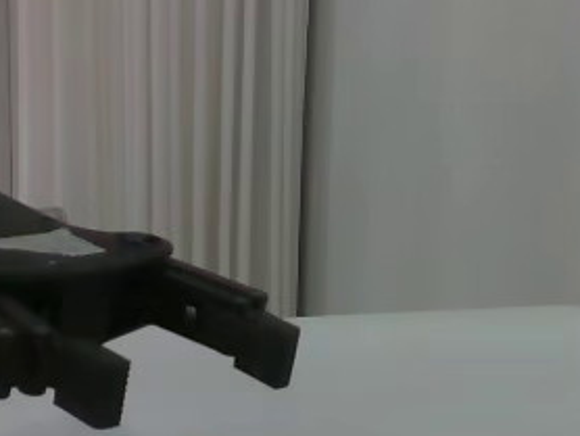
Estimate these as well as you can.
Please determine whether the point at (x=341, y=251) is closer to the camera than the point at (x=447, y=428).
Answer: no
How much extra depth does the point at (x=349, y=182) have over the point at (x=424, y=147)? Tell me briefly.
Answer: Roughly 0.8 ft.
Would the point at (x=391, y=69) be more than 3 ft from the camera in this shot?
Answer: yes
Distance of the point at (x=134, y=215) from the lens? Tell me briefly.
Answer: About 5.5 ft.
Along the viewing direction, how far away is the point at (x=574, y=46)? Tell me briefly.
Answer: Around 3.6 ft.
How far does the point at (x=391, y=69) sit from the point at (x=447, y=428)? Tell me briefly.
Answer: About 3.0 ft, straight-line.
